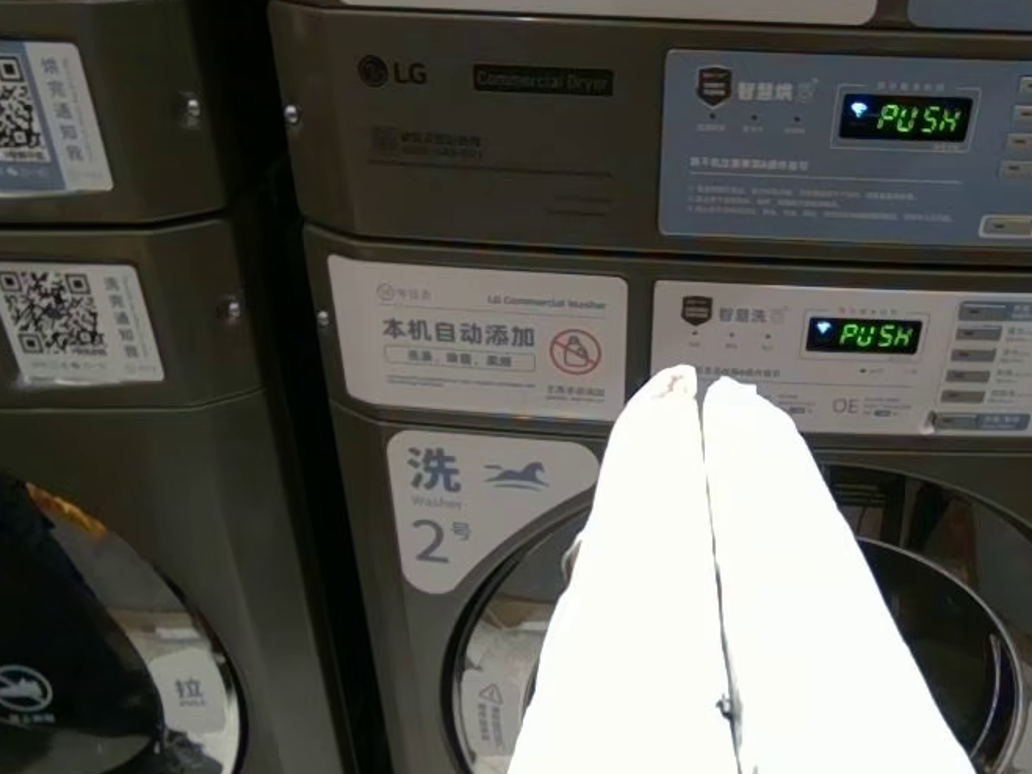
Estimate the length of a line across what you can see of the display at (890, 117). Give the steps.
True size ~ 7.0 cm
Opposite edges: (842, 116), (970, 120)
Size in the image = sqrt((970 - 842)**2 + (120 - 116)**2) = 128 px
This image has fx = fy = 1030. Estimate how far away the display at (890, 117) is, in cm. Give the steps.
Depth = focal length * true size / size in the image = 1030 * 7.0 / 128 = 56.3 cm
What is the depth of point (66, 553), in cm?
80.3
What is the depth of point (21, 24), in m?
0.57
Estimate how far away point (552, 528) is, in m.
0.75
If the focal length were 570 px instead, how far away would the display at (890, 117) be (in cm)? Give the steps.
Depth = focal length * true size / size in the image = 570 * 7.0 / 128 = 31.2 cm
